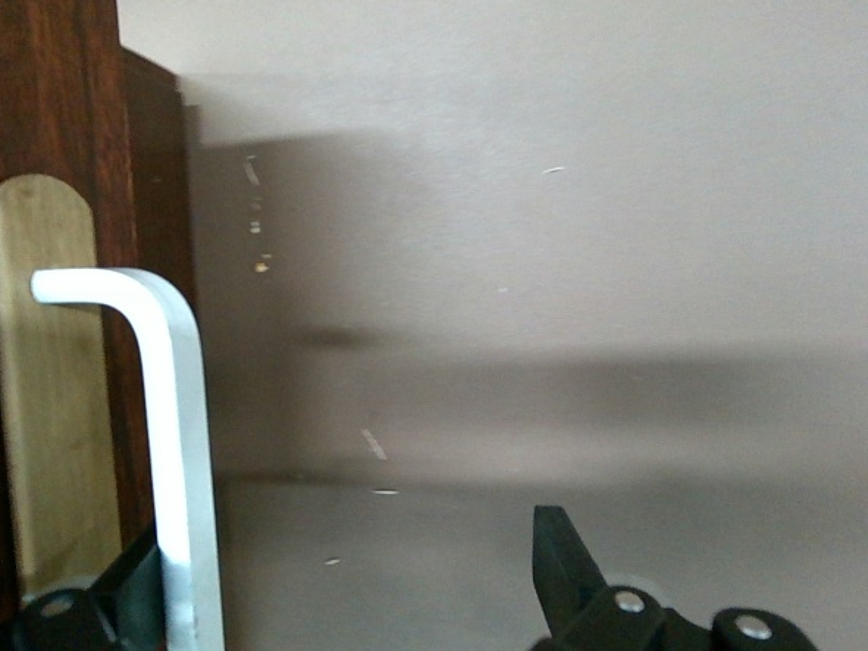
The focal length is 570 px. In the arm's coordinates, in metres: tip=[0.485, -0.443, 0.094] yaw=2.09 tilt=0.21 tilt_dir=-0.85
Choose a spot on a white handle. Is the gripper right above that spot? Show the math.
White handle: pixel (171, 431)
Spot straight below the gripper: (426, 409)
Offset right in the image ≈ -0.029 m
Offset up in the image ≈ 0.042 m, after correcting for the viewing angle (in raw pixels, the point is below the landing spot)
Image right, in the arm's axes = (cos(yaw), sin(yaw)) = (cos(2.09), sin(2.09)) = (-0.496, 0.868)
Image up, in the arm's axes = (-sin(yaw), cos(yaw)) = (-0.868, -0.496)
Move = offset right × image right + offset up × image up = -0.029 × (-0.496, 0.868) + 0.042 × (-0.868, -0.496) = (-0.022, -0.046) m
Target = tip + move = (0.485, -0.443) + (-0.022, -0.046) = (0.463, -0.489) m
Length of the move = √((-0.022)² + (-0.046)²) = 0.051 m
Lined up (within 0.02 m)? 0.051 ≥ 0.02, so no
